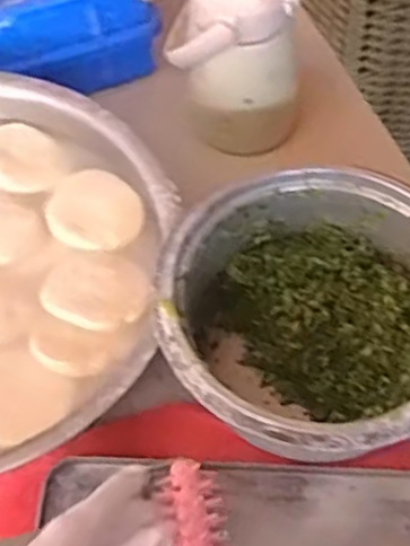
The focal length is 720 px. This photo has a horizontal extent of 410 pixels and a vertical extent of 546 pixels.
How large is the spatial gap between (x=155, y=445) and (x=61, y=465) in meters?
0.081

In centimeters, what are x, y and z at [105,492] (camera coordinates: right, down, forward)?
(-6.6, 14.3, 46.7)

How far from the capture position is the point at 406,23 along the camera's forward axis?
4.522ft

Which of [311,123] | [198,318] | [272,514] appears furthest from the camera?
[311,123]

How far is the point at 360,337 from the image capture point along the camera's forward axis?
2.077 feet

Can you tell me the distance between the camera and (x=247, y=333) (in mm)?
675

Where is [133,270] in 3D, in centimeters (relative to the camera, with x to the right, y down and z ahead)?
(-5.8, 0.0, 62.4)

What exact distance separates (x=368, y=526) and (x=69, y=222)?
1.191 ft

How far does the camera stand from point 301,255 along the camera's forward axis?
0.663 m

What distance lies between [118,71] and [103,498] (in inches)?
21.05

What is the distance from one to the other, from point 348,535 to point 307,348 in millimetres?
166

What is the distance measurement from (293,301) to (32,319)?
0.219 meters

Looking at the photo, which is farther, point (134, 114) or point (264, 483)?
point (134, 114)

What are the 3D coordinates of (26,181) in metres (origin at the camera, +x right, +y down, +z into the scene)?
(-0.155, -0.077, 0.692)

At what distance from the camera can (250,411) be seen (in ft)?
1.627

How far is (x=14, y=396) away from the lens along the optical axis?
572mm

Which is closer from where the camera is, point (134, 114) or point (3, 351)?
point (3, 351)

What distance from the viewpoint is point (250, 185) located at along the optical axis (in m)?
0.628

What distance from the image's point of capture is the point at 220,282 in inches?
26.47

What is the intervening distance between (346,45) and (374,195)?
0.868 metres

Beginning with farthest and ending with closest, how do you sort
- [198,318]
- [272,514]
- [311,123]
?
[311,123] > [198,318] > [272,514]

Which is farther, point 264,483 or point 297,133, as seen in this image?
point 297,133

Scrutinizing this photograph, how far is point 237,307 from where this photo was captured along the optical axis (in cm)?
67.7
